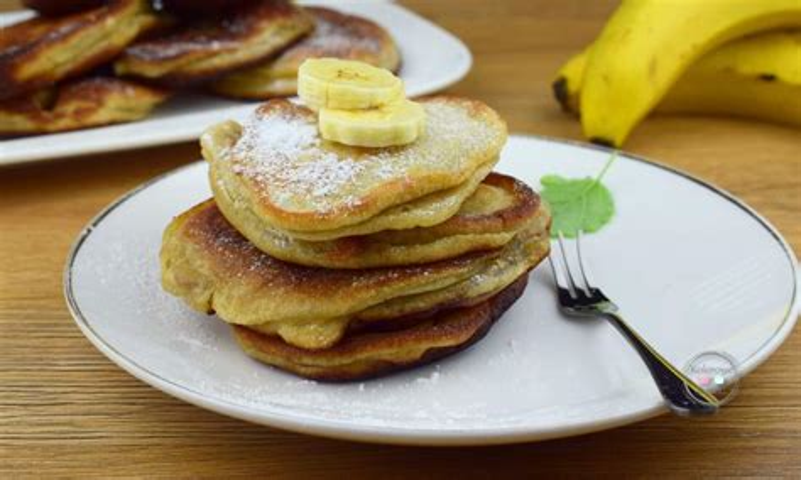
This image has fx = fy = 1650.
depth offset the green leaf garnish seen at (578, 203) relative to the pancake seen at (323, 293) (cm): 10.6
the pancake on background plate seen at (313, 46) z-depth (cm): 72.2
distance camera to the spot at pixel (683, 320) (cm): 48.4
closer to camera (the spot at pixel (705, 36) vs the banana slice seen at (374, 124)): banana slice seen at (374, 124)
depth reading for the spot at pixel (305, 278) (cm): 45.8
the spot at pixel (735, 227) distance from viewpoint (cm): 52.9
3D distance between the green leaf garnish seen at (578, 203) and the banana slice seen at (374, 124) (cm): 11.5
